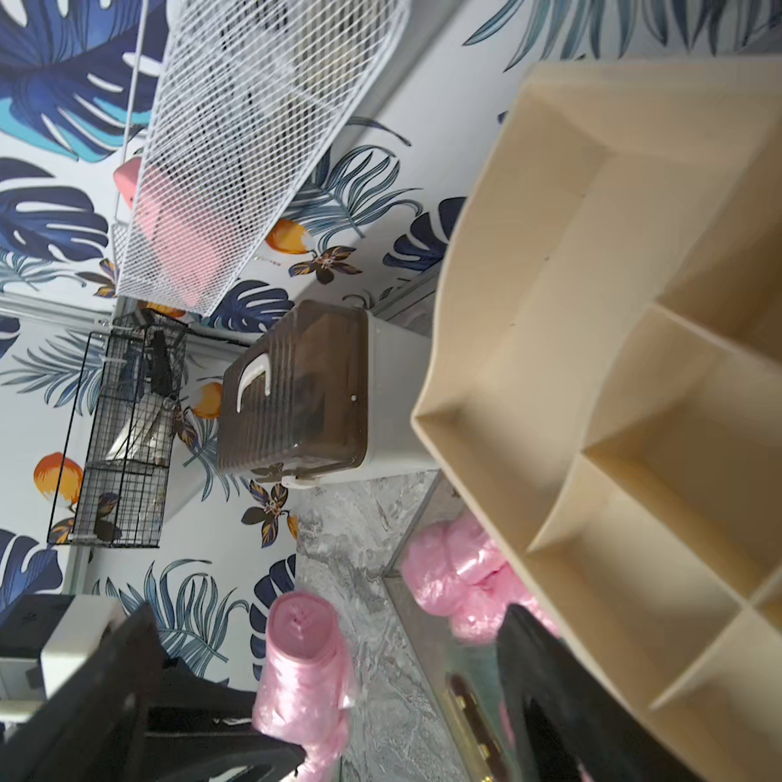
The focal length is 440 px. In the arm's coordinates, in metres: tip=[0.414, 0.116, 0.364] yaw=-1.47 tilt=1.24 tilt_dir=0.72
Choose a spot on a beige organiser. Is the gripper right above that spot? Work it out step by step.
Beige organiser: at (696, 414)
Where the gripper would land: (634, 621)
Error right in the picture ≈ 0.036 m
Error up in the picture ≈ 0.060 m
Picture right, in the arm's axes = (cos(yaw), sin(yaw)) = (cos(-1.47), sin(-1.47)) = (0.101, -0.995)
Picture up, in the arm's axes = (-sin(yaw), cos(yaw)) = (0.995, 0.101)
Move = error right · picture right + error up · picture up = 0.036 · (0.101, -0.995) + 0.060 · (0.995, 0.101) = (0.063, -0.030) m
Target = tip + move = (0.414, 0.116) + (0.063, -0.030) = (0.477, 0.086) m
Distance to move = √(0.063² + (-0.030)²) = 0.070 m
Lined up (within 0.02 m)? 0.070 ≥ 0.02, so no
